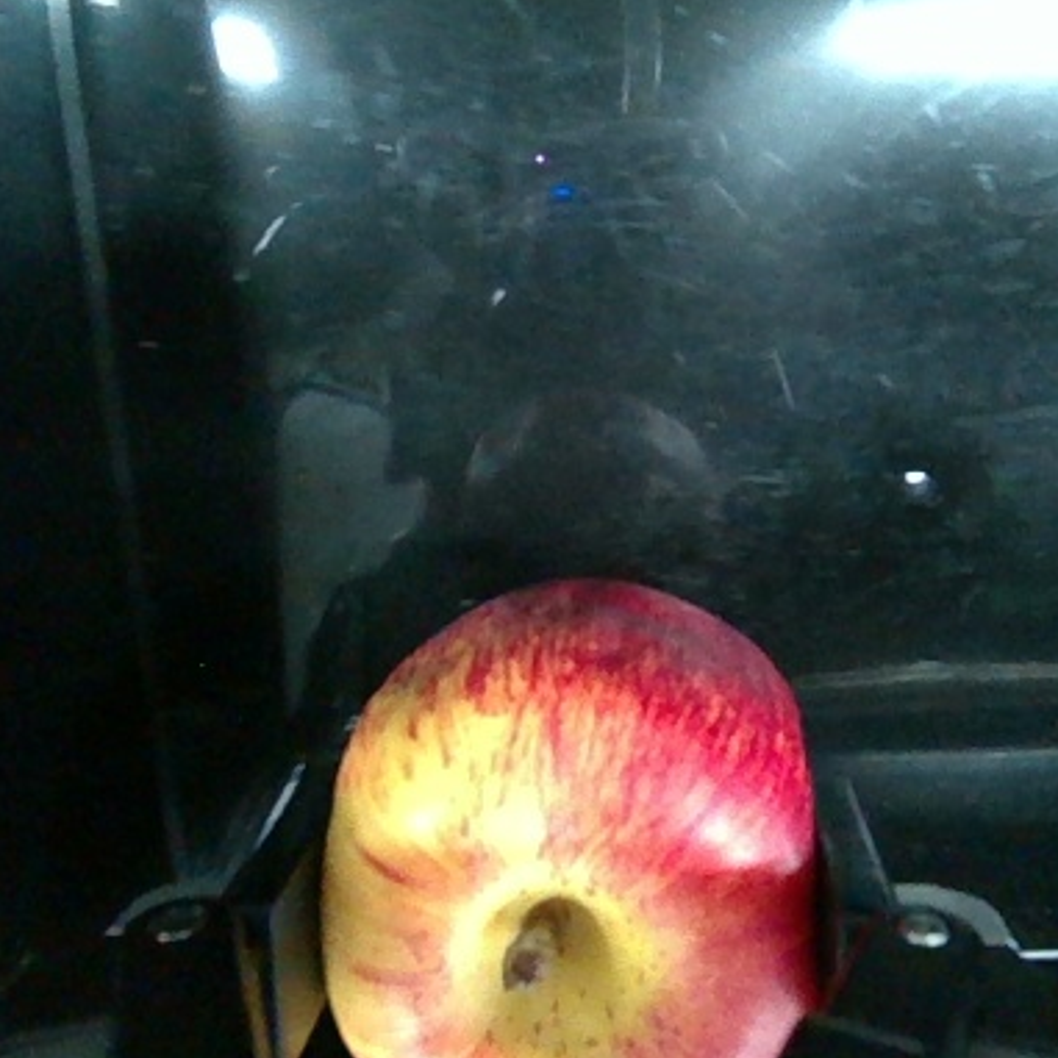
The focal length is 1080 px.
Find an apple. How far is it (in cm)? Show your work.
Pixel: (573, 842)
Opposite edges: (326, 842), (815, 842)
Apparent size = 815 - 326 = 489 px
Actual size ≈ 6.1 cm
Distance = focal length · actual size / apparent size = 1080 · 6.1 / 489 = 13.5 cm
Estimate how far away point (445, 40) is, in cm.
18.0
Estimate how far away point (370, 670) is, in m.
0.211
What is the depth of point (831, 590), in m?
0.211
